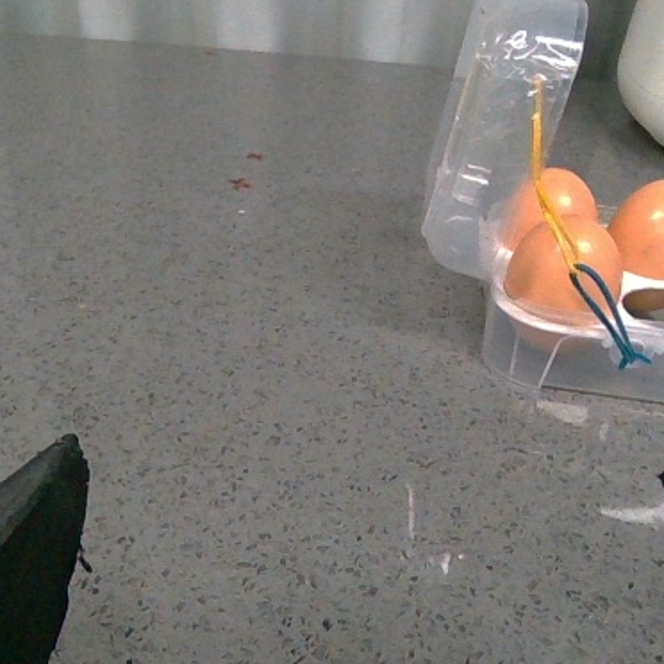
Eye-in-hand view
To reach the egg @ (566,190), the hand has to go right.
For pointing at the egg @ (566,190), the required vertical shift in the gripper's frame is down.
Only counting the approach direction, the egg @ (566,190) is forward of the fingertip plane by 20 cm.
